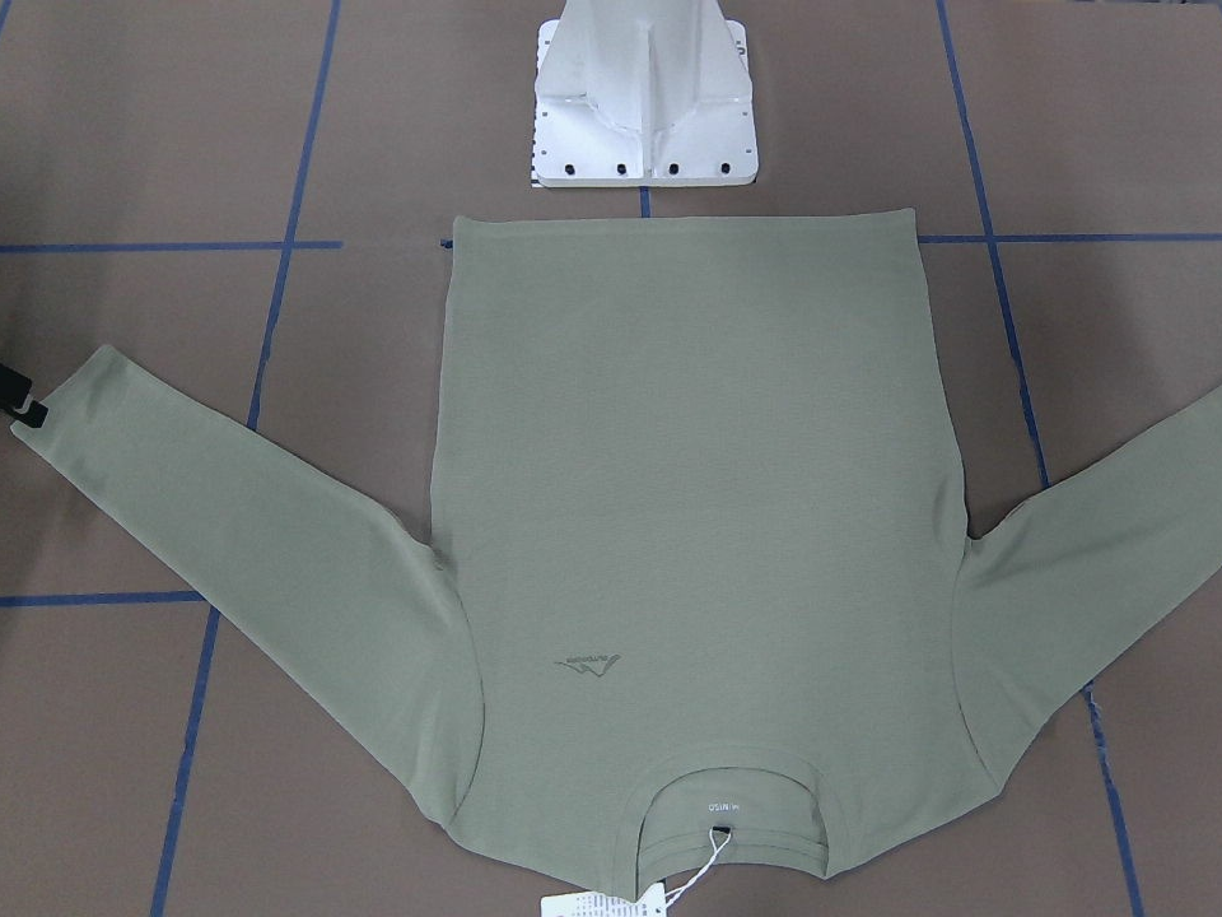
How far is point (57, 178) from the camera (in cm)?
99.9
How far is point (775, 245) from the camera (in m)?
1.004
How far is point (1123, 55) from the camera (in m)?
1.163
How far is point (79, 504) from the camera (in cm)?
84.2
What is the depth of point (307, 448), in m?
0.875
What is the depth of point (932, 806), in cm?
75.4
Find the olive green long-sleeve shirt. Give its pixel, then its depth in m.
(699, 512), 0.860 m
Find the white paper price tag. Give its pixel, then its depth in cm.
(652, 902), 71.6 cm
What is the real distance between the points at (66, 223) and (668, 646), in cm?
81.8
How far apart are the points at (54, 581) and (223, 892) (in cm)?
33.3
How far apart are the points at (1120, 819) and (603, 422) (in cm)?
59.6
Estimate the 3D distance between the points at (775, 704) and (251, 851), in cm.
45.3
